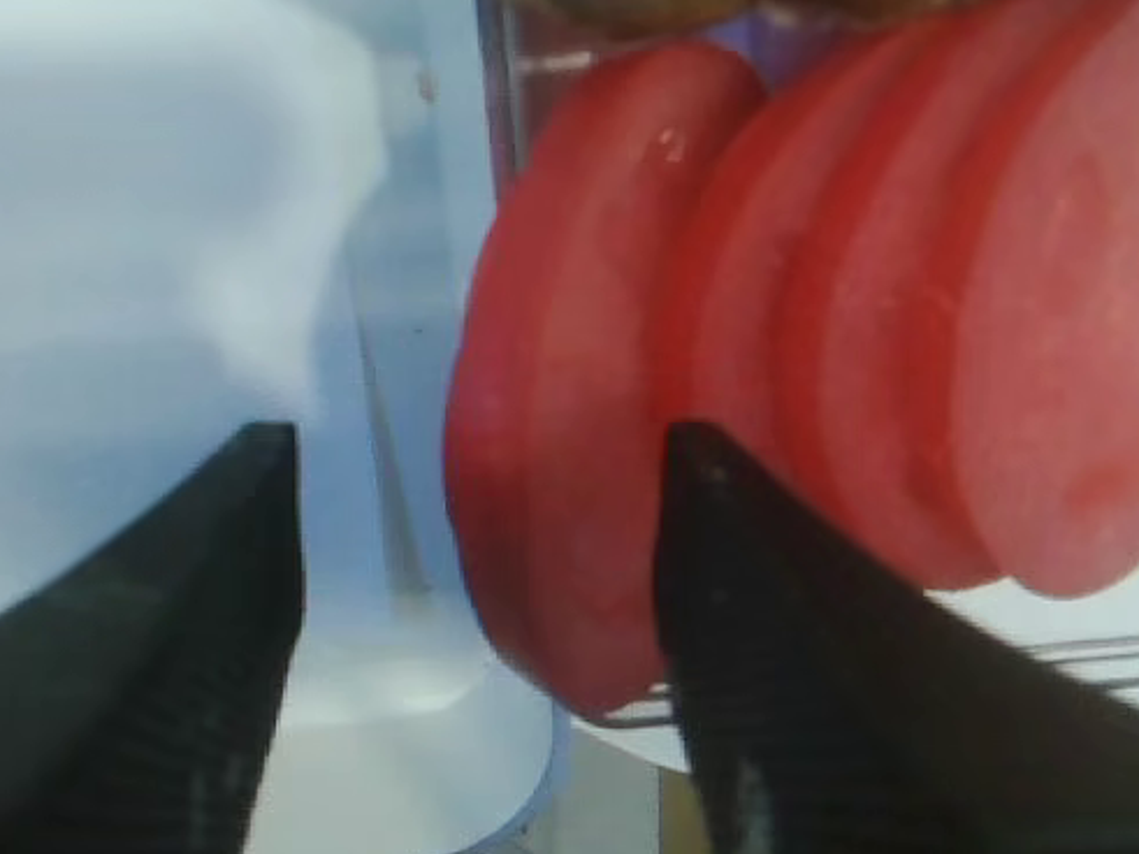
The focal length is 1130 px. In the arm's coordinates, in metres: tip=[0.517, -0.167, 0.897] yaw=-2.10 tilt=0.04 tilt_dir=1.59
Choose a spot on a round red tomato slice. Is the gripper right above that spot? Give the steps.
Round red tomato slice: at (840, 356)
Spot straight below the gripper: (482, 589)
Offset right in the image ≈ 0.041 m
Offset up in the image ≈ 0.018 m
Image right, in the arm's axes = (cos(yaw), sin(yaw)) = (cos(-2.10), sin(-2.10)) = (-0.505, -0.863)
Image up, in the arm's axes = (-sin(yaw), cos(yaw)) = (0.863, -0.505)
Move = offset right · image right + offset up · image up = 0.041 · (-0.505, -0.863) + 0.018 · (0.863, -0.505) = (-0.005, -0.044) m
Goal = tip + move = (0.517, -0.167) + (-0.005, -0.044) = (0.512, -0.211) m
Length of the move = √((-0.005)² + (-0.044)²) = 0.044 m
Lined up (within 0.02 m)? 0.044 ≥ 0.02, so no
